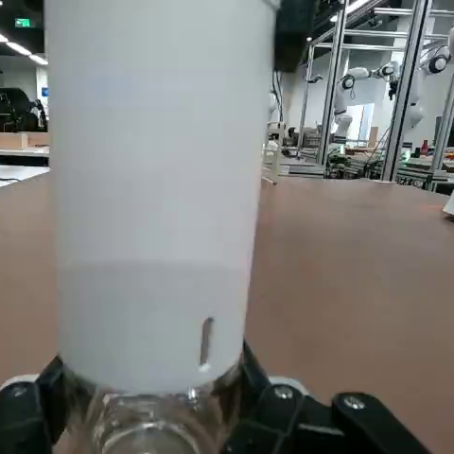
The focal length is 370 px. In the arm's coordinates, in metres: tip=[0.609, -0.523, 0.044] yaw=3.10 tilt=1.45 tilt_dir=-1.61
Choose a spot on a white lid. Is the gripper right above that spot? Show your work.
White lid: pixel (158, 188)
Where the gripper would land: (157, 445)
Gap right in the picture ~ 0.001 m
Gap up in the picture ~ -0.049 m, ignoring height (the point only appears above the landing spot because of the viewpoint)
Picture right, in the arm's axes = (cos(yaw), sin(yaw)) = (cos(3.10), sin(3.10)) = (-0.999, 0.042)
Picture up, in the arm's axes = (-sin(yaw), cos(yaw)) = (-0.042, -0.999)
Move = gap right * picture right + gap up * picture up = 0.001 * (-0.999, 0.042) + (-0.049) * (-0.042, -0.999) = (0.001, 0.049) m
Goal = tip + move = (0.609, -0.523) + (0.001, 0.049) = (0.610, -0.474) m
Length of the move = sqrt(0.001**2 + 0.049**2) = 0.049 m
Lined up (within 0.02 m)? 0.049 >= 0.02, so no
